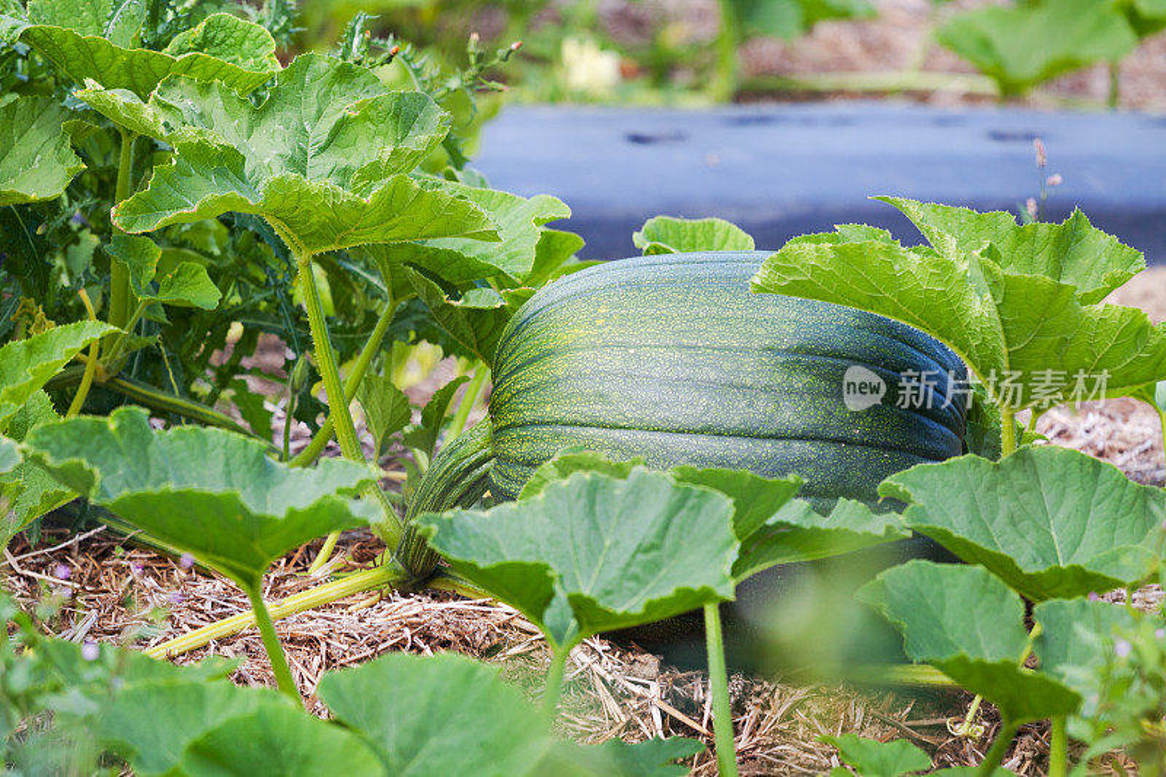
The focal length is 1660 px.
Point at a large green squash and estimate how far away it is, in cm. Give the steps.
Location: (698, 384)
Endpoints: (497, 384), (961, 379)
Apparent size = sqrt((961 - 497)^2 + (384 - 379)^2) = 464 px
True size ≈ 38.8 cm
Depth = focal length * true size / apparent size = 1660 * 38.8 / 464 = 138.8 cm
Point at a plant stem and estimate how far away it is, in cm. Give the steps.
Location: (280, 608)
Endpoints: (143, 652), (402, 570)
Apparent size = sqrt((402 - 143)^2 + (652 - 570)^2) = 272 px
True size ≈ 22.8 cm
Depth = focal length * true size / apparent size = 1660 * 22.8 / 272 = 139.1 cm
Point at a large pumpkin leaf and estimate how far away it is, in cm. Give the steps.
Location: (306, 162)
Endpoints: (158, 168), (493, 223)
Apparent size = sqrt((493 - 158)^2 + (223 - 168)^2) = 339 px
True size ≈ 27.1 cm
Depth = focal length * true size / apparent size = 1660 * 27.1 / 339 = 132.7 cm
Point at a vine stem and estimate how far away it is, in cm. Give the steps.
Location: (334, 398)
Endpoints: (284, 232), (386, 541)
Apparent size = sqrt((386 - 284)^2 + (541 - 232)^2) = 325 px
True size ≈ 27.8 cm
Depth = focal length * true size / apparent size = 1660 * 27.8 / 325 = 142.0 cm
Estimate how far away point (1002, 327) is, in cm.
127.0
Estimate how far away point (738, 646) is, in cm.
137.8
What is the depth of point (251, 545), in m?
1.082
